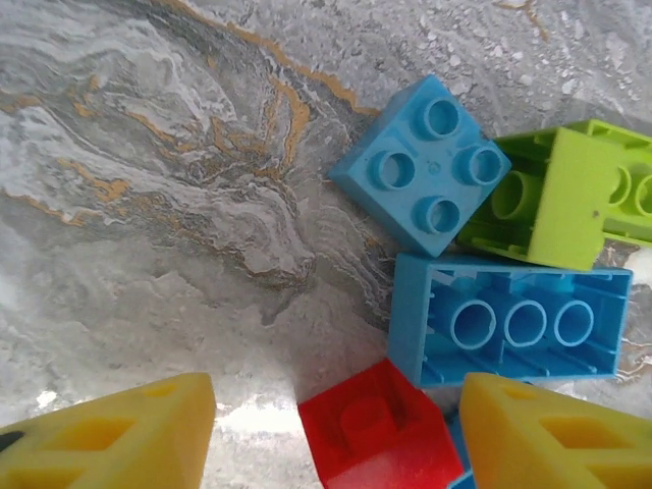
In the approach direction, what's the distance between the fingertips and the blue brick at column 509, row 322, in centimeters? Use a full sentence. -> Along the gripper's pointing direction, the blue brick at column 509, row 322 lies ahead of the fingertips by 2.1 cm.
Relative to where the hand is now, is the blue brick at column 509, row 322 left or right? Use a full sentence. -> To line up with the blue brick at column 509, row 322, the gripper must shift right.
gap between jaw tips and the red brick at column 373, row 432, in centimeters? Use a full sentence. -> The distance from the fingertips to the red brick at column 373, row 432 is 1.2 cm.
